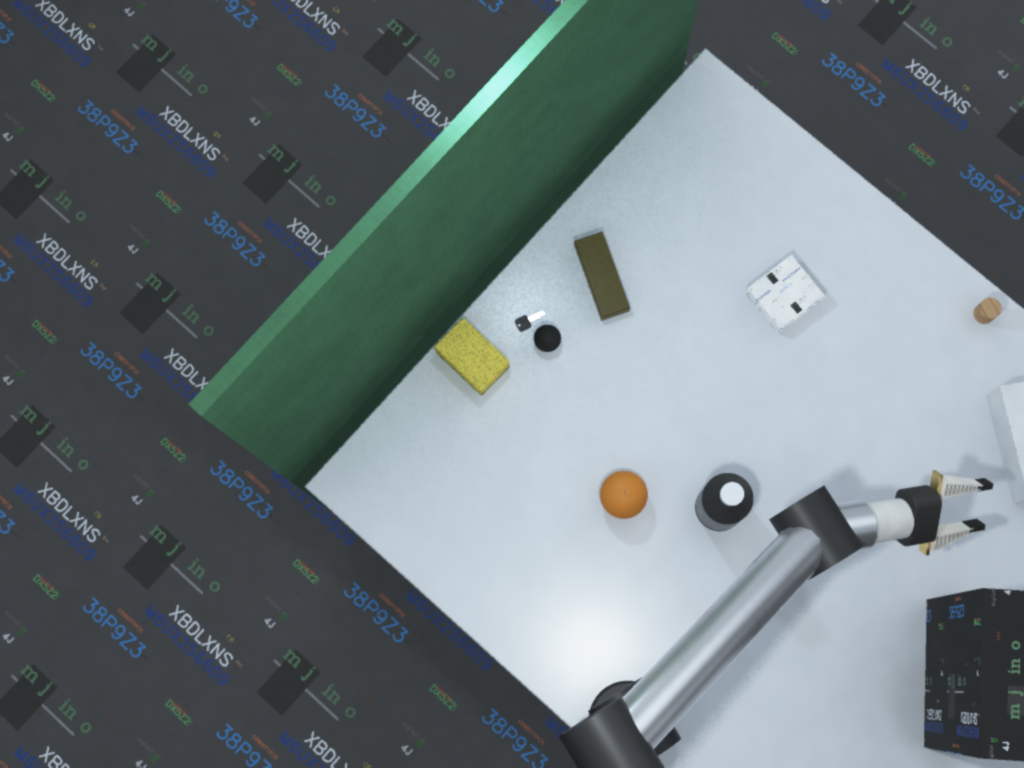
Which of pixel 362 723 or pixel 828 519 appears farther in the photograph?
pixel 362 723

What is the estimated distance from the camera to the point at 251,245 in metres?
3.26

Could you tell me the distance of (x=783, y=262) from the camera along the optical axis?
7.579 ft

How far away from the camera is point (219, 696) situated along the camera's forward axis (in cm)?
310.3

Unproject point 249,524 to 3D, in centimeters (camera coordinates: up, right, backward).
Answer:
(-27.4, -51.1, -316.0)

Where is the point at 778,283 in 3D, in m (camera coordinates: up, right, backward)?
(0.143, 0.378, -2.305)

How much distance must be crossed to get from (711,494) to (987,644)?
1.322 feet

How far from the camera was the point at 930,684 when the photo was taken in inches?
86.51

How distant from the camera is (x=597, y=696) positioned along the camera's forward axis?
86.93 inches

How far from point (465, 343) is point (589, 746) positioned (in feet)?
2.30

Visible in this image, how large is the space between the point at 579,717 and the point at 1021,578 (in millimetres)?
643

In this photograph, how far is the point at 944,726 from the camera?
2.10m

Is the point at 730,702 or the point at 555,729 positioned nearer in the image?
the point at 730,702

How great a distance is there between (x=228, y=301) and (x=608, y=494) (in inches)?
49.85

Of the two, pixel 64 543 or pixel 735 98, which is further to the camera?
pixel 64 543

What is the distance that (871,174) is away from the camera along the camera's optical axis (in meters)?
3.25

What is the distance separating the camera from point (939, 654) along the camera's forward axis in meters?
2.16
